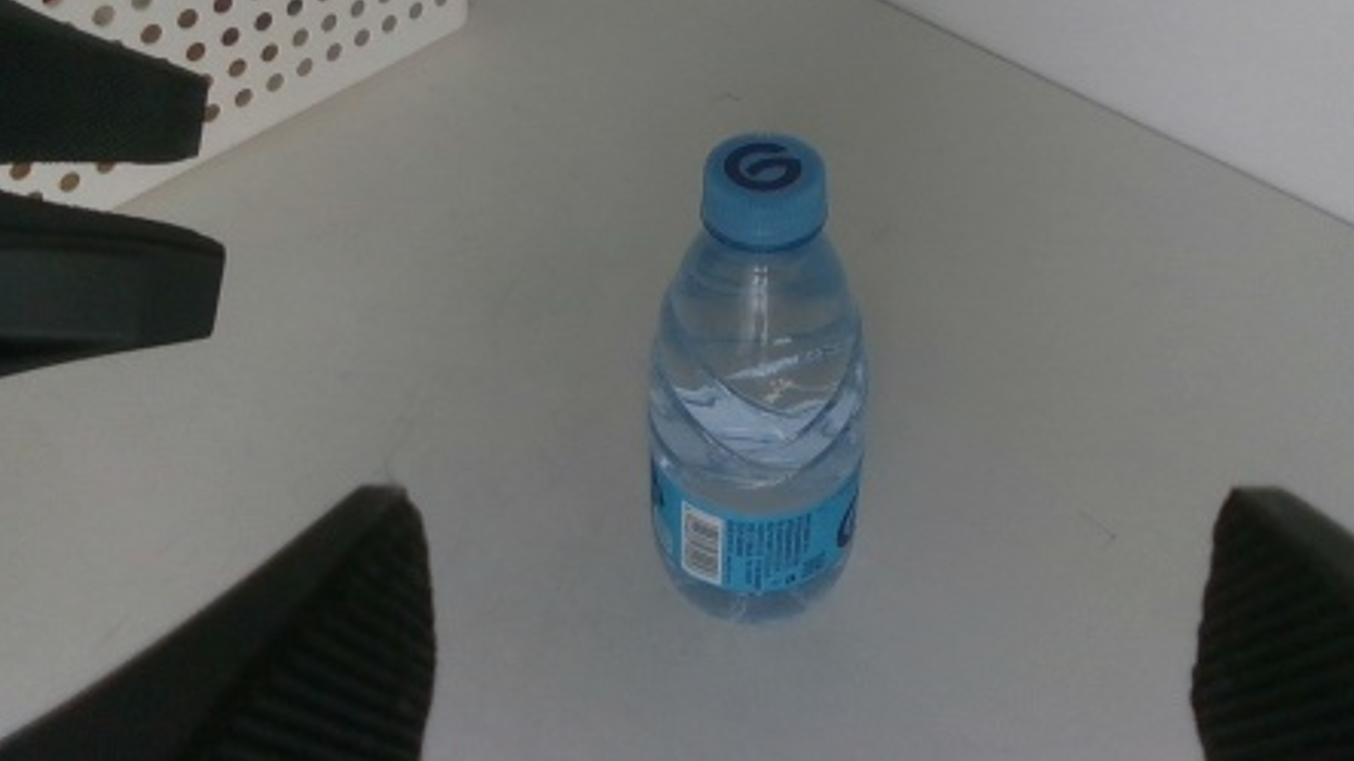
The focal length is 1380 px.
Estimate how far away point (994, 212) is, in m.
0.616
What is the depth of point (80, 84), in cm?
32.6
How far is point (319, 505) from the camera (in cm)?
48.6
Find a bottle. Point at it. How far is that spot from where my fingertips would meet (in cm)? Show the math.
Where the fingertips would meet: at (828, 577), depth ≈ 11.9 cm
Bottle: at (762, 352), depth ≈ 36.9 cm
Ahead = object depth - fingertip depth = 36.9 - 11.9 = 25.0 cm
Right of the fingertips ≈ -0.4 cm
Down from the fingertips ≈ 0.7 cm
Distance = sqrt(ahead^2 + right^2 + down^2) = sqrt(25.0^2 + (-0.4)^2 + 0.7^2) = 25.0 cm
